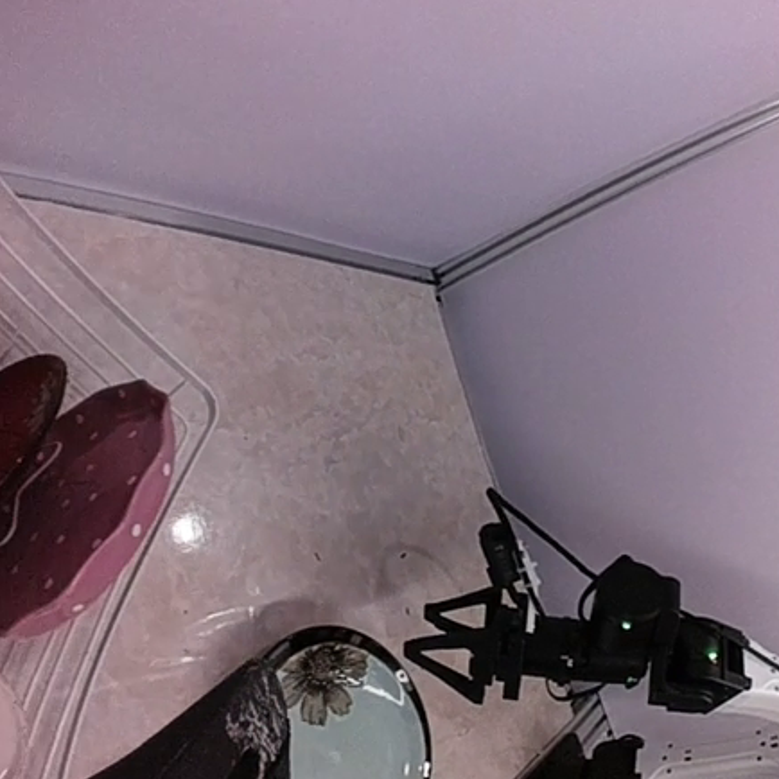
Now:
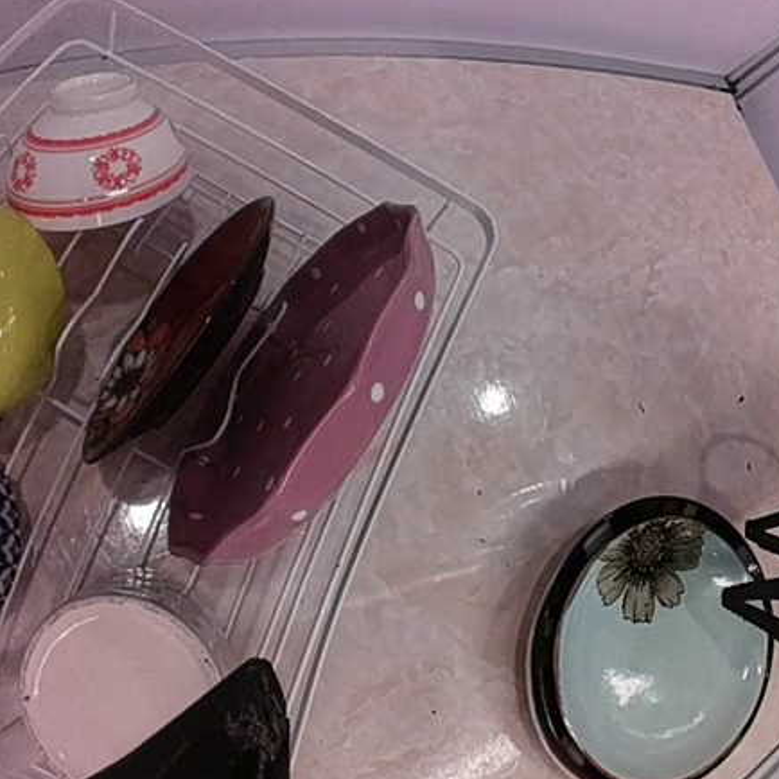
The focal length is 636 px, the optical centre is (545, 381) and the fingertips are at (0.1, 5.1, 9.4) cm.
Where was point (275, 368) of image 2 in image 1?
[40, 490]
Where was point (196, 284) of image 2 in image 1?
out of view
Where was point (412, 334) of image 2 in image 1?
[159, 493]
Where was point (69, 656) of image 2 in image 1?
out of view
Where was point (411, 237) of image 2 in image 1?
[165, 420]
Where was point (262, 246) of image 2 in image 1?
[56, 405]
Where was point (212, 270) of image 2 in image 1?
[12, 411]
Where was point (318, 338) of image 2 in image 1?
[78, 473]
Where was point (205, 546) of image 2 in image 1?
[4, 623]
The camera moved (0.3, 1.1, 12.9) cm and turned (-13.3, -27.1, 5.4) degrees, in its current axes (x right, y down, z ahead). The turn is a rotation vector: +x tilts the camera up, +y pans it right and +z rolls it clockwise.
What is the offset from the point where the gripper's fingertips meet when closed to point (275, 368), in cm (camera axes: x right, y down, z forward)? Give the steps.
In image 1: (40, 490)
Lens distortion: too large to triangulate
Depth by eye ≈ 22.9 cm
Right of the camera ≈ -10.4 cm
Down from the camera ≈ -0.5 cm
Offset = (right, down, depth) - fingertips = (-10.4, -0.5, 22.9) - (0.1, 5.1, 9.4) = (-10.5, -5.6, 13.5) cm
Between the fingers? no
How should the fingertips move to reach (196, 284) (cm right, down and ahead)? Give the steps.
In image 1: out of view, so can't triangulate
Depth by eye ≈ 22.5 cm
Right of the camera ≈ -13.9 cm
Down from the camera ≈ -3.9 cm
Offset = (right, down, depth) - fingertips = (-13.9, -3.9, 22.5) - (0.1, 5.1, 9.4) = (-14.0, -9.0, 13.1) cm
Between the fingers? no
